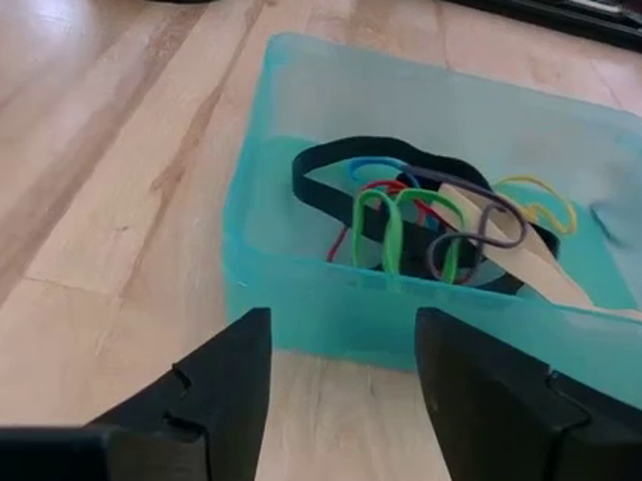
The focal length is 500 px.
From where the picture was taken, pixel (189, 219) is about 0.27 meters away.
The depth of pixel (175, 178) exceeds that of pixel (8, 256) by 0.06 meters.
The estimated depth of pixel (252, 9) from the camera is 0.48 meters.
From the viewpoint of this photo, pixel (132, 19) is 0.41 meters away.
